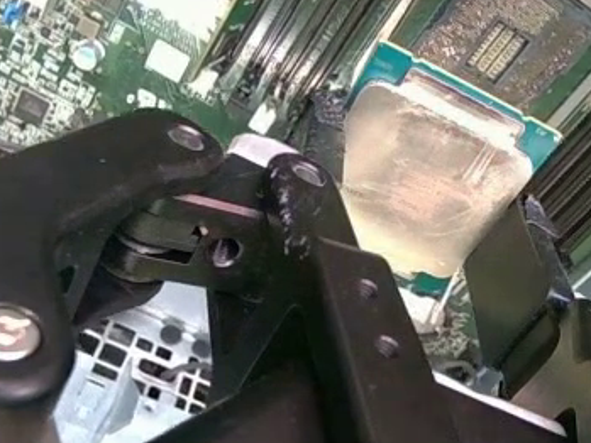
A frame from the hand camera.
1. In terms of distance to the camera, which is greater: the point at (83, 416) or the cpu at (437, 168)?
point at (83, 416)
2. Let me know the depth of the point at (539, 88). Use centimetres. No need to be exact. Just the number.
23
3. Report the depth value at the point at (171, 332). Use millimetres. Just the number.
341
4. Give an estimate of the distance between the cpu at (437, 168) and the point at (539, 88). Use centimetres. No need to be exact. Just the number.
11
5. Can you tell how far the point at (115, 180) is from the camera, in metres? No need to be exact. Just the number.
0.09
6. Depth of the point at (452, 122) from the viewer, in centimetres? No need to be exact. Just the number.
14
